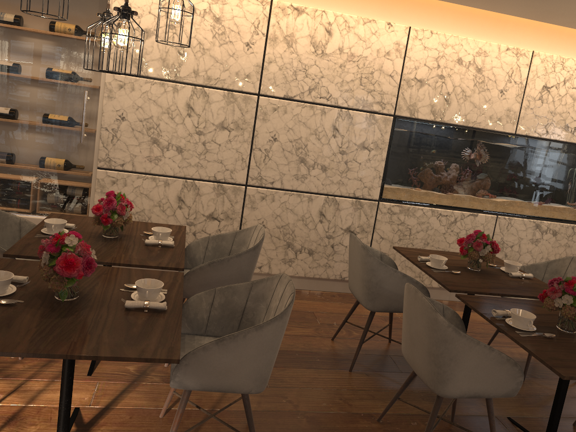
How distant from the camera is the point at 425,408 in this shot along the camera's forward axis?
3092mm

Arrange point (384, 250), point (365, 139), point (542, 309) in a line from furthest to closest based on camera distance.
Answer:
point (384, 250) > point (365, 139) > point (542, 309)

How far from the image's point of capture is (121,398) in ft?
8.99

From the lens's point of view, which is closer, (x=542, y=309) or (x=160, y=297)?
(x=160, y=297)

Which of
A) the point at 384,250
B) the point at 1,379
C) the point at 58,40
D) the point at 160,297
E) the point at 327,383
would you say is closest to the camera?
the point at 160,297

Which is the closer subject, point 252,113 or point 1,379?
point 1,379

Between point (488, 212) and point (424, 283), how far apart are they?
94 cm

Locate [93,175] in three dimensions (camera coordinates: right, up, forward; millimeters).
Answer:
(-1619, 336, 4168)

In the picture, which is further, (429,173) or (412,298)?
(429,173)

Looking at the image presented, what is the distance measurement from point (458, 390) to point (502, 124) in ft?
10.2

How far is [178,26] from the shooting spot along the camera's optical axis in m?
3.98

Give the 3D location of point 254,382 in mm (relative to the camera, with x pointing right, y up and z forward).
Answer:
(-141, -703, 2168)

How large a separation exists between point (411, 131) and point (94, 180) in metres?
2.81

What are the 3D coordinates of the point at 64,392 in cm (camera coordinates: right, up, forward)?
(-96, -76, 220)

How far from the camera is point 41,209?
4.17 meters

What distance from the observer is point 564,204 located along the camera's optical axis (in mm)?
5057

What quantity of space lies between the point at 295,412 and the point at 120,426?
0.92 metres

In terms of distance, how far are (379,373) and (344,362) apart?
241 millimetres

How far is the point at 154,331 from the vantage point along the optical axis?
1.98m

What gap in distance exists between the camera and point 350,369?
3385 mm

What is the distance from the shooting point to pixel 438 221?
4.82 m

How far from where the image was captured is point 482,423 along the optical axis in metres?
3.02

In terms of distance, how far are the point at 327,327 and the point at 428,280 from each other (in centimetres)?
144
